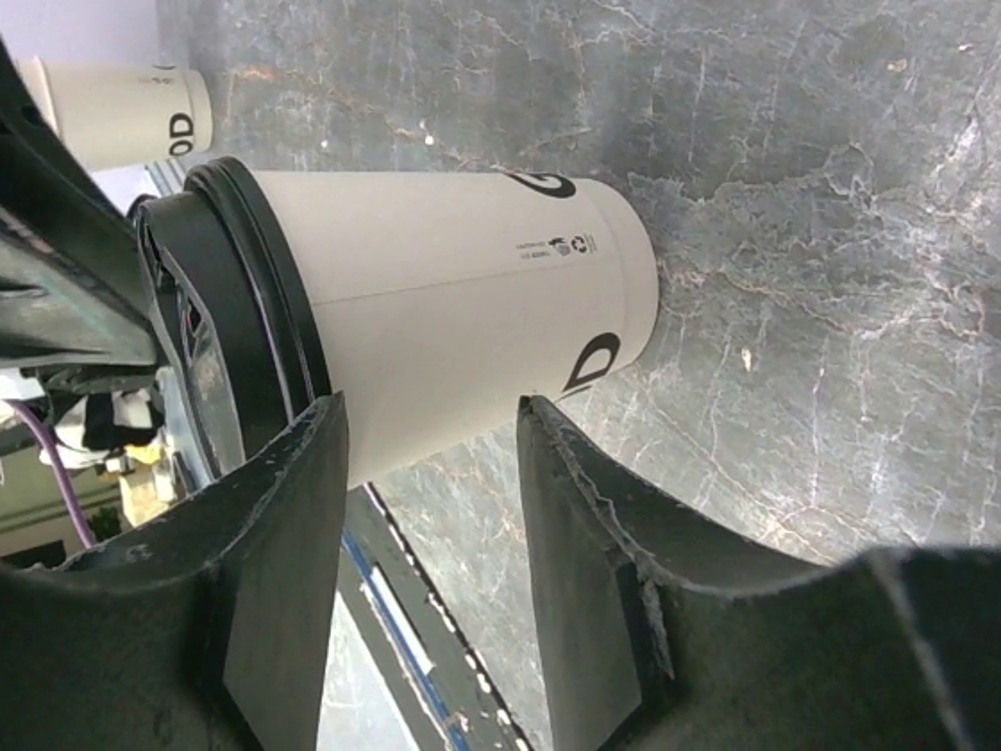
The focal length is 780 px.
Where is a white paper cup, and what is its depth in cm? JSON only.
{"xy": [124, 111], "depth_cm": 54.6}
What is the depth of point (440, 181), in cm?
19.7
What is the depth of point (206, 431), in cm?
18.1
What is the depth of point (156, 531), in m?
0.082
